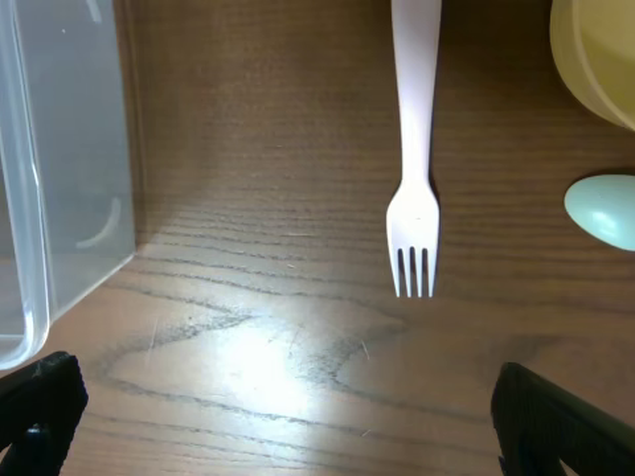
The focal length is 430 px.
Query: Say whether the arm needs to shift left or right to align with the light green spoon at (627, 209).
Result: Going by the photo, right.
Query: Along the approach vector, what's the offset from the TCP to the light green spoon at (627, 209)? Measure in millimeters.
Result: 112 millimeters in the pointing direction.
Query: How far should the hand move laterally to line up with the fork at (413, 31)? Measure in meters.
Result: Best guess: 0.058 meters right.
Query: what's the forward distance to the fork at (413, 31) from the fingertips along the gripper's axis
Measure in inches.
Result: About 5.6 inches.
